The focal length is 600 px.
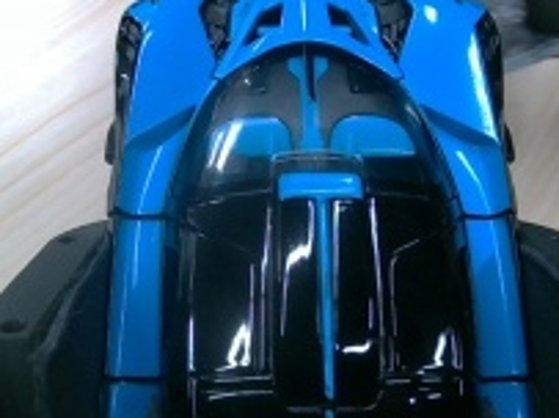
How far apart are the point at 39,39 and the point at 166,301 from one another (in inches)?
8.55

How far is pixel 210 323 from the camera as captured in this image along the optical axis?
79 mm

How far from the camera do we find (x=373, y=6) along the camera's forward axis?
97 mm

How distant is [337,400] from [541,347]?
2.8 cm

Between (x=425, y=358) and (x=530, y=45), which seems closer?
(x=425, y=358)

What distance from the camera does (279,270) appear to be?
0.260 feet

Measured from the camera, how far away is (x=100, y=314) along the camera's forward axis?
0.079 metres

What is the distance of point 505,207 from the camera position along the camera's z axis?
3.31 inches

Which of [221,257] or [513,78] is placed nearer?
[221,257]

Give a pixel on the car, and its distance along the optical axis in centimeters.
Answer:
[315, 237], 7.9 centimeters

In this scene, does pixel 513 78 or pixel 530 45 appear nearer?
pixel 530 45

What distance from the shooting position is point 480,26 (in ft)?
0.307

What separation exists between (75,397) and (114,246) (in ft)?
0.072

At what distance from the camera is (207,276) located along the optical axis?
0.264 ft

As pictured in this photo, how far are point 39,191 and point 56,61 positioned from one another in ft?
0.214

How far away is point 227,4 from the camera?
9.8cm

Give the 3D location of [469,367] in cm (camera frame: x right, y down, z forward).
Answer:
(2.4, 2.0, 7.7)

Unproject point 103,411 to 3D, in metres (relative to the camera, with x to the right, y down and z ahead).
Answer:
(-0.023, 0.026, 0.076)
